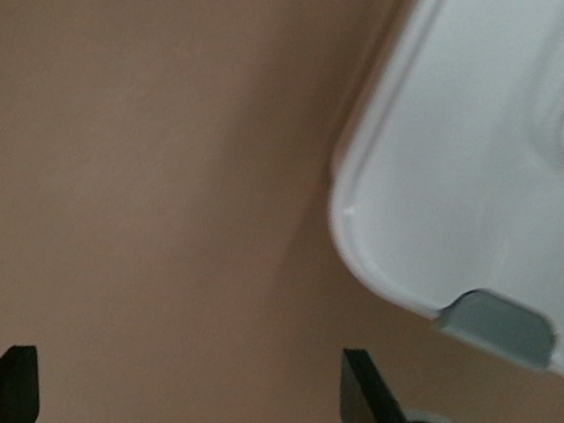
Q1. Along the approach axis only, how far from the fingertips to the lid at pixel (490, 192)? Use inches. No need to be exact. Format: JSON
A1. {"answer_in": 4}

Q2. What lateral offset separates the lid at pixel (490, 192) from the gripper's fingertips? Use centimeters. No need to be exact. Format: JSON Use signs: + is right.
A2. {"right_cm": 15}

